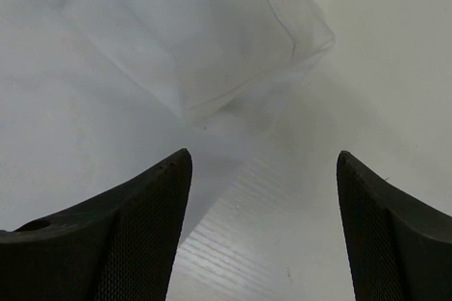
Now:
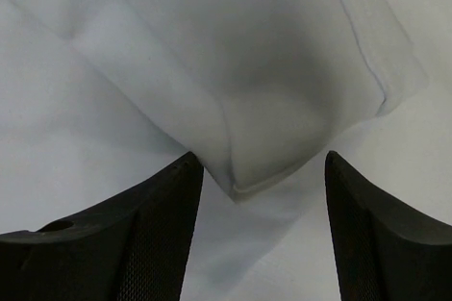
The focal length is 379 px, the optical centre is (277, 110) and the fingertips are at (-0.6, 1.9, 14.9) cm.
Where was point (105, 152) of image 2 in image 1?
[88, 99]
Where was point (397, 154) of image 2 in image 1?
[326, 103]
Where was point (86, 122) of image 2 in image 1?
[72, 74]
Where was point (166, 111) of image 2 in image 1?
[136, 63]
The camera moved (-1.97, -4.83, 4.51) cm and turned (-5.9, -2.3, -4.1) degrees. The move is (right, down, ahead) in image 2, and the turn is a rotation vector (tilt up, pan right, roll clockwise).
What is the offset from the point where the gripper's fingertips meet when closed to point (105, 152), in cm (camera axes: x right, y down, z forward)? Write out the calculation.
In image 1: (88, 99)
Lens distortion: small
Corrected for the turn = (88, 99) rotated by (5.9, 2.3, 4.1) degrees = (107, 47)
Disparity in y = 47 - 152 = -105 px
Pixels from centre = 47 - 110 = -63 px
Depth = (focal length · move down - pixels from centre · move ahead) / disparity = (379 · (-4.83) - (-63) · 4.51) / (-105) = (-1830.57 - (-284.13)) / (-105) = -1546.44 / (-105) = 14.7 cm
Right of the camera = (x - centre x) · depth / focal length = (105 - 277) · 14.7 / 379 = -6.7 cm
Down from the camera = (y - centre y) · depth / focal length = (152 - 110) · 14.7 / 379 = 1.6 cm
From the fingertips = (right, down, depth) - fingertips = (-6.7, 1.6, 14.7) - (-0.6, 1.9, 14.9) = (-6.1, -0.3, -0.2) cm
If I closed now, would that point be between the fingertips? no
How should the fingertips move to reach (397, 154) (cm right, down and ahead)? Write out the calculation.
In image 1: (326, 103)
Lens distortion: small
Corrected for the turn = (326, 103) rotated by (5.9, 2.3, 4.1) degrees = (344, 68)
Disparity in y = 68 - 154 = -86 px
Pixels from centre = 68 - 110 = -42 px
Depth = (focal length · move down - pixels from centre · move ahead) / disparity = (379 · (-4.83) - (-42) · 4.51) / (-86) = (-1830.57 - (-189.42)) / (-86) = -1641.15 / (-86) = 19.1 cm
Right of the camera = (x - centre x) · depth / focal length = (397 - 277) · 19.1 / 379 = 6.0 cm
Down from the camera = (y - centre y) · depth / focal length = (154 - 110) · 19.1 / 379 = 2.2 cm
From the fingertips = (right, down, depth) - fingertips = (6.0, 2.2, 19.1) - (-0.6, 1.9, 14.9) = (6.6, 0.3, 4.2) cm
If I closed now, would that point be between the fingertips? no
